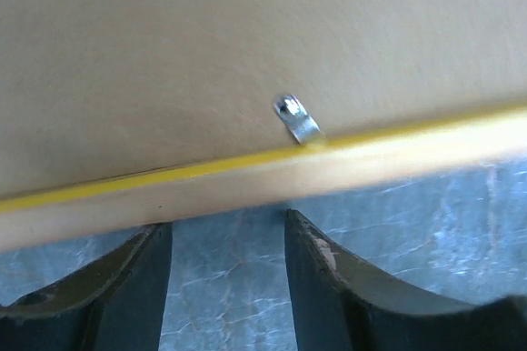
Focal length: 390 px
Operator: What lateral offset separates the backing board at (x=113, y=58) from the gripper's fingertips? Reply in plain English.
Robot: Approximately 37 mm left.
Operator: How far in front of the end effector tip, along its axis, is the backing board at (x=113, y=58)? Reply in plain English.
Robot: Around 29 mm forward.
